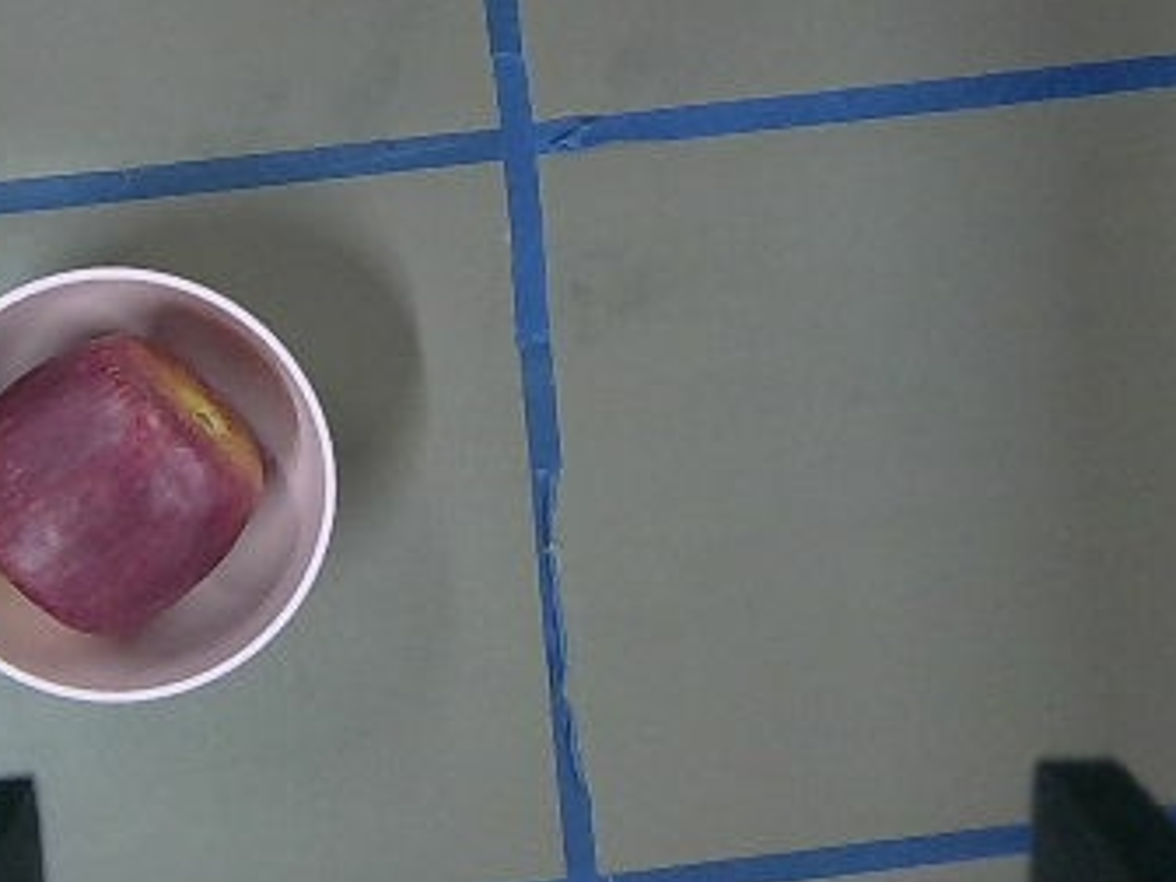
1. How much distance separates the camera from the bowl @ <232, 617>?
Approx. 47.9 centimeters.
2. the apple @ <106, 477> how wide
Approx. 7.8 centimeters.
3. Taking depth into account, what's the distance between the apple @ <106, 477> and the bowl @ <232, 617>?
Approx. 5.9 centimeters.
